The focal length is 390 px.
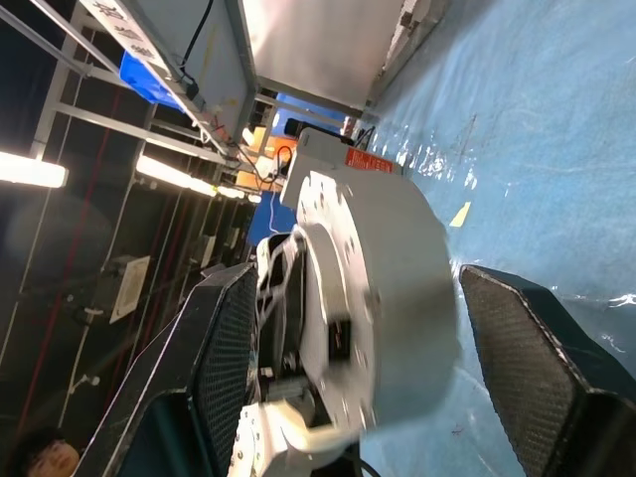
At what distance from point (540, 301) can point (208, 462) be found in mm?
67

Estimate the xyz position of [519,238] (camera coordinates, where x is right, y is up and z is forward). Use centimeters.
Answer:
(13.0, 0.1, 24.4)

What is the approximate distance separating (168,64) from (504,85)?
1.732 feet

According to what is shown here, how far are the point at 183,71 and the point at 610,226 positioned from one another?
713 millimetres

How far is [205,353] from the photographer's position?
0.066 m

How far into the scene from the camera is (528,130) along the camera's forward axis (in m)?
0.274

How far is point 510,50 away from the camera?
343mm

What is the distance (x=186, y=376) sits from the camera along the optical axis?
61mm

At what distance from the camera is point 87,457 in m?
0.055

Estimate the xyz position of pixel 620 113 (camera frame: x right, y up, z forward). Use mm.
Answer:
(154, 63, 193)

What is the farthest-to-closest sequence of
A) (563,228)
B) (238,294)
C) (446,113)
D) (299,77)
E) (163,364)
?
(299,77), (446,113), (563,228), (238,294), (163,364)

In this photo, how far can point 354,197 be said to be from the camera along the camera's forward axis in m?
0.114

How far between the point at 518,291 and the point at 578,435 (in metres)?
0.026

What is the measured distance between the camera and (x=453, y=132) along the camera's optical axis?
16.47 inches

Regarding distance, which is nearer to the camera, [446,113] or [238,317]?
[238,317]

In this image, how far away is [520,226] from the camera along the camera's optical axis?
0.247 meters

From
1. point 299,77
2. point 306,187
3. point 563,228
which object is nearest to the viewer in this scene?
point 306,187

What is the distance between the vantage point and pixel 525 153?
0.877 ft

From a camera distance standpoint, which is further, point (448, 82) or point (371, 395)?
point (448, 82)

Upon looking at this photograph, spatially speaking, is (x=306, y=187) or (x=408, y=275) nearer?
(x=408, y=275)

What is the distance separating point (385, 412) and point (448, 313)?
0.031 metres

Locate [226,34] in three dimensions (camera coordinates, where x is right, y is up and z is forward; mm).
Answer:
(-201, 473, 892)

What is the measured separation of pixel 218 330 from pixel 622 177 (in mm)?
198
